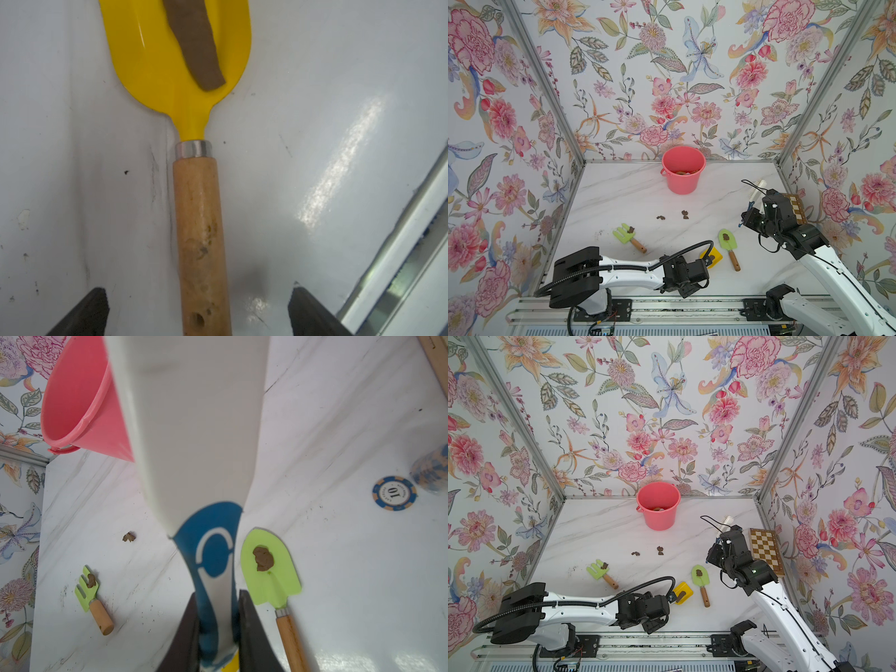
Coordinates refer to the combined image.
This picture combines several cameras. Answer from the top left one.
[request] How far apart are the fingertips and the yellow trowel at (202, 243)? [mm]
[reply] 23
